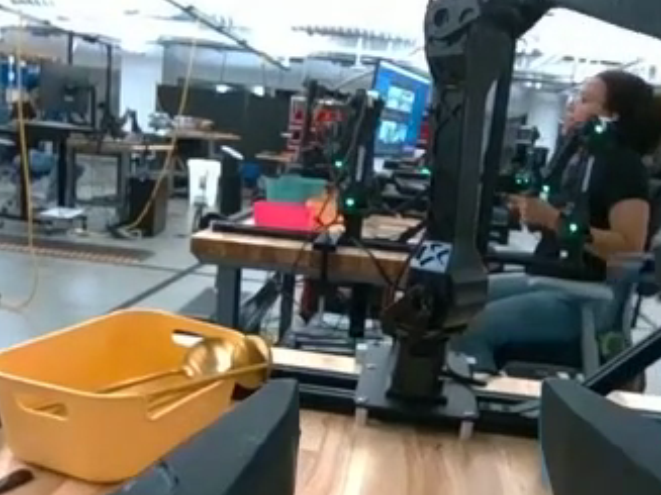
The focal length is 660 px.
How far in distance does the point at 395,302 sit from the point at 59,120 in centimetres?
521.0

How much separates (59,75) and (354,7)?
7.628 ft

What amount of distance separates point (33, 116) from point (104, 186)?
764 millimetres

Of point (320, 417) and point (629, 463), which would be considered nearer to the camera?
point (629, 463)

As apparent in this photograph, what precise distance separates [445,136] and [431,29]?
0.327 feet

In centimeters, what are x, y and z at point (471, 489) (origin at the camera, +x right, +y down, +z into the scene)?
(12.0, 20.5, 53.5)

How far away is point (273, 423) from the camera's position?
8.5 cm

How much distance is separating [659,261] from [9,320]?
11.699 feet

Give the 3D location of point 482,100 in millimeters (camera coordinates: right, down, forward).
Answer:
(143, -137, 615)

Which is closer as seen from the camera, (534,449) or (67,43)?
(534,449)

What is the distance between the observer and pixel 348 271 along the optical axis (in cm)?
168.8

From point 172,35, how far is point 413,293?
16.719 ft

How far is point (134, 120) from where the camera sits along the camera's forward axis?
210.82 inches

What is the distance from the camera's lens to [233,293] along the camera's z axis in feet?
5.86

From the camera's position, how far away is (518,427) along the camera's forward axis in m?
0.65

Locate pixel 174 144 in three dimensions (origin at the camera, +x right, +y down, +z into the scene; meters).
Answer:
(-1.226, -0.811, 5.368)

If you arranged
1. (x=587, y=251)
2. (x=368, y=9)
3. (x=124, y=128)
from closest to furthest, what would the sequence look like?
1. (x=587, y=251)
2. (x=368, y=9)
3. (x=124, y=128)

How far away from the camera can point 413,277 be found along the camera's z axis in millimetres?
645

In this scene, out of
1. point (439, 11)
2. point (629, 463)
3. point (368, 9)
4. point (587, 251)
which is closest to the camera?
point (629, 463)

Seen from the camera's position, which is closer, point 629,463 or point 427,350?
point 629,463

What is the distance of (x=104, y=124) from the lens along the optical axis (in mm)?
5396

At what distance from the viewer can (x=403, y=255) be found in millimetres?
1718

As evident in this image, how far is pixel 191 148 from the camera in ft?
18.09
